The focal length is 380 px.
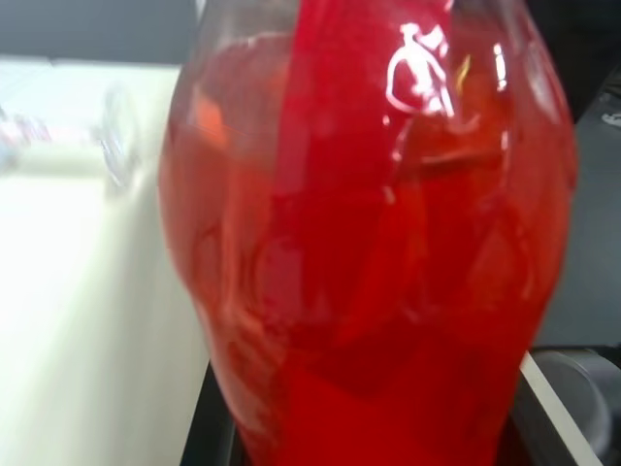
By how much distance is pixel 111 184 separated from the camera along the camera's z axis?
278 millimetres

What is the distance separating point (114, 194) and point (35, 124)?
11.7cm

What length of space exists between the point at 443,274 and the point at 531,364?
0.087 feet

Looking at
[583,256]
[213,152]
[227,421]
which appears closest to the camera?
[227,421]

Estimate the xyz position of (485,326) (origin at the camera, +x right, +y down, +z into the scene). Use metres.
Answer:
(0.038, 0.020, 0.082)

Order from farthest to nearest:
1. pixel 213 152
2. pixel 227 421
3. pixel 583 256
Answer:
pixel 583 256 → pixel 213 152 → pixel 227 421

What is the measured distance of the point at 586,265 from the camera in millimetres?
240

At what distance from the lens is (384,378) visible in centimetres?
7.5

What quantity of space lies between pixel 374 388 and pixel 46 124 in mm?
360

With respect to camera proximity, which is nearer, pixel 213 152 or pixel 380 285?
pixel 380 285

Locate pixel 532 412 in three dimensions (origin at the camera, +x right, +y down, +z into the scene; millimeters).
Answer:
(44, 35, 74)

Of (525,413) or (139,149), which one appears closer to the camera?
(525,413)

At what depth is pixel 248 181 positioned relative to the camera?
0.399 feet

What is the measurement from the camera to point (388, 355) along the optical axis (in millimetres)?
76

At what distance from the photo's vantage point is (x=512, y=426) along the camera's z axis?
0.073m

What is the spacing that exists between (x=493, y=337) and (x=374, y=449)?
34mm

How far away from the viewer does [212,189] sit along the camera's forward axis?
0.467 ft

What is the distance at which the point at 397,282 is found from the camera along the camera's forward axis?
85 millimetres

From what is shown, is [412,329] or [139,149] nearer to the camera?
[412,329]

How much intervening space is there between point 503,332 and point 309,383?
4.5 cm

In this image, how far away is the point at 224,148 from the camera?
141 mm

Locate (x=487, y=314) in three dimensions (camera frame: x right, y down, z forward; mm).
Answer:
(39, 17, 84)

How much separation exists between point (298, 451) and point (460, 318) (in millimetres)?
43
